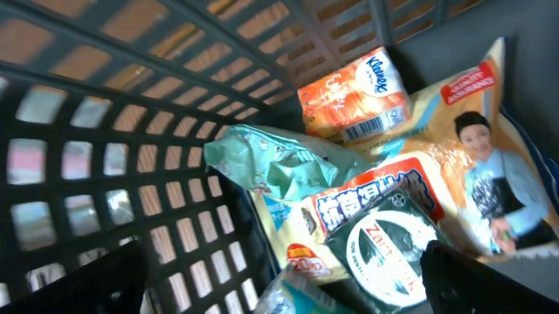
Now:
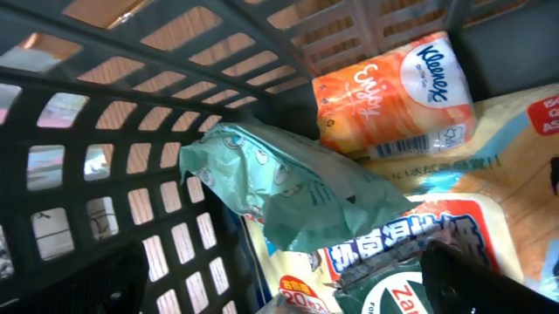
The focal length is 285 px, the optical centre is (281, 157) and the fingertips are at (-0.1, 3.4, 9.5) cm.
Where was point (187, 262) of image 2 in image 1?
[212, 242]
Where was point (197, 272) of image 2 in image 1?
[220, 250]
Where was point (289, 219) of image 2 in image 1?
[283, 175]
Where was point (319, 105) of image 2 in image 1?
[303, 108]
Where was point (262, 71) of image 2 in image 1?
[259, 84]
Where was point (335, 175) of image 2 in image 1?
[313, 146]
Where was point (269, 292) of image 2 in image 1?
[279, 266]
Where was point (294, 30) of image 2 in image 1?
[278, 54]
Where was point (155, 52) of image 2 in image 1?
[189, 73]
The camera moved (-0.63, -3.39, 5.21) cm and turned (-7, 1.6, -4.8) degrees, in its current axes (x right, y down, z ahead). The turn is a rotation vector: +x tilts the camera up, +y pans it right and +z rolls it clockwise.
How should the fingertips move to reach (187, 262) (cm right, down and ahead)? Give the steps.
In image 1: (212, 242)
Lens distortion: small
Corrected for the turn = (212, 242) rotated by (7, -1.6, 4.8) degrees = (200, 200)
Parallax in y = 200 - 262 = -62 px
Pixels from centre = 200 - 157 = 43 px
Depth = (focal length * move down - pixels from centre * move ahead) / parallax = (285 * (-3.39) - 43 * 5.21) / (-62) = (-966.15 - 224.03) / (-62) = -1190.18 / (-62) = 19.2 cm
Right of the camera = (x - centre x) * depth / focal length = (187 - 281) * 19.2 / 285 = -6.3 cm
Down from the camera = (y - centre y) * depth / focal length = (262 - 157) * 19.2 / 285 = 7.1 cm
Offset = (right, down, depth) - fingertips = (-6.3, 7.1, 19.2) - (-0.1, 3.4, 9.5) = (-6.2, 3.7, 9.7) cm
Between the fingers? no
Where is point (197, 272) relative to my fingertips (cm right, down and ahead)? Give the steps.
In image 1: (220, 250)
Lens distortion: small
Corrected for the turn = (220, 250) rotated by (7, -1.6, 4.8) degrees = (208, 208)
Parallax in y = 208 - 272 = -64 px
Pixels from centre = 208 - 157 = 51 px
Depth = (focal length * move down - pixels from centre * move ahead) / parallax = (285 * (-3.39) - 51 * 5.21) / (-64) = (-966.15 - 265.71) / (-64) = -1231.86 / (-64) = 19.2 cm
Right of the camera = (x - centre x) * depth / focal length = (197 - 281) * 19.2 / 285 = -5.7 cm
Down from the camera = (y - centre y) * depth / focal length = (272 - 157) * 19.2 / 285 = 7.7 cm
Offset = (right, down, depth) - fingertips = (-5.7, 7.7, 19.2) - (-0.1, 3.4, 9.5) = (-5.6, 4.3, 9.7) cm
Between the fingers? no
